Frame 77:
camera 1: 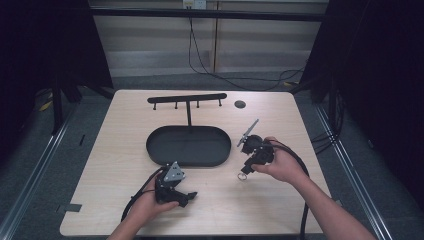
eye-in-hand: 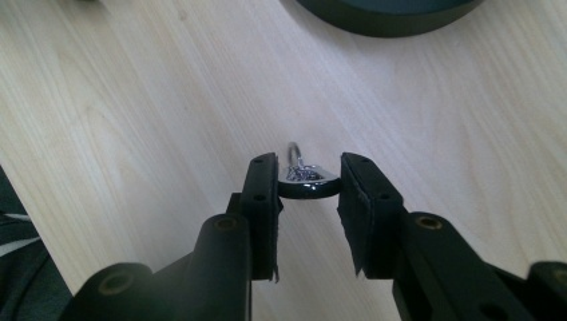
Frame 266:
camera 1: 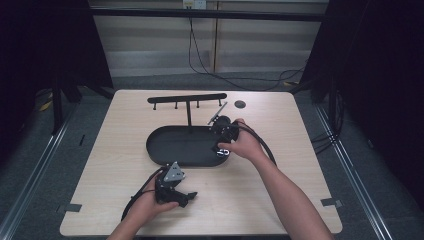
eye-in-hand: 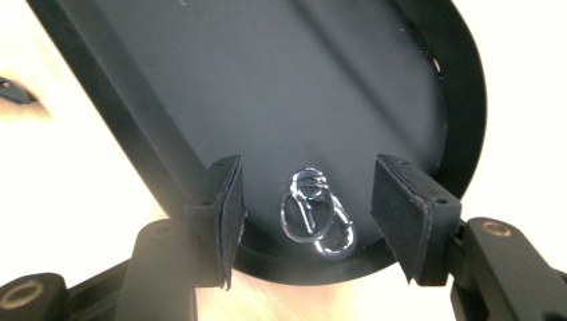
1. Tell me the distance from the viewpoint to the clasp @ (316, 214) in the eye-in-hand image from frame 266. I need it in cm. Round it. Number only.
15
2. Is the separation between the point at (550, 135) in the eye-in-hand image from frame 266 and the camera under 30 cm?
yes
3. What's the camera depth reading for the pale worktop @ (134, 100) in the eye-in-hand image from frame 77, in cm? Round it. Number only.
18
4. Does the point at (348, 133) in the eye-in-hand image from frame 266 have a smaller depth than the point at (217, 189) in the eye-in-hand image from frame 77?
yes
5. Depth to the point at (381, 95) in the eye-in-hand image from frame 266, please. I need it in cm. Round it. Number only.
15
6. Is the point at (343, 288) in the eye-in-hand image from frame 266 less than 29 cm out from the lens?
yes
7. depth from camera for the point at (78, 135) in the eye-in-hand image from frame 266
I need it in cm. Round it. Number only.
16
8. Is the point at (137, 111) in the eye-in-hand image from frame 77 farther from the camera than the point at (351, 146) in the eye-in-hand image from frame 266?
yes
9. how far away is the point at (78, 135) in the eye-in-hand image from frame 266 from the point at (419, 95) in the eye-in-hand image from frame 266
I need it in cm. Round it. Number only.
18
